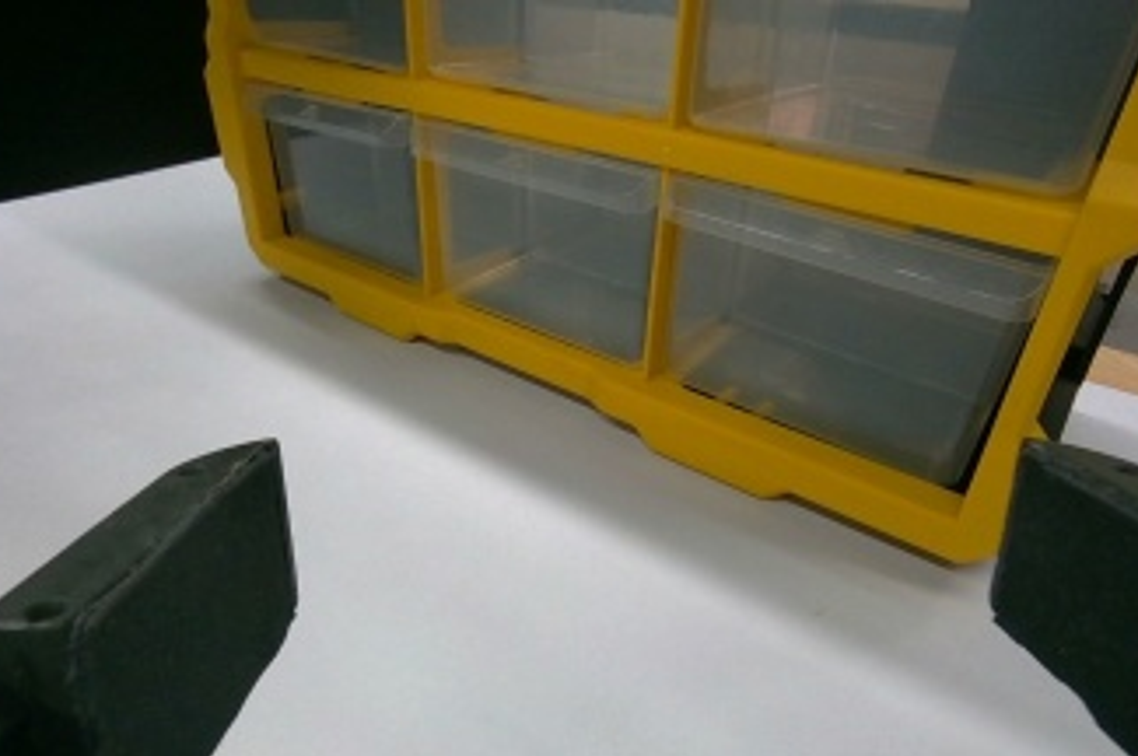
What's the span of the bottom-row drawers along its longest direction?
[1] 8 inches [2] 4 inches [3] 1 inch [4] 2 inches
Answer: [2]
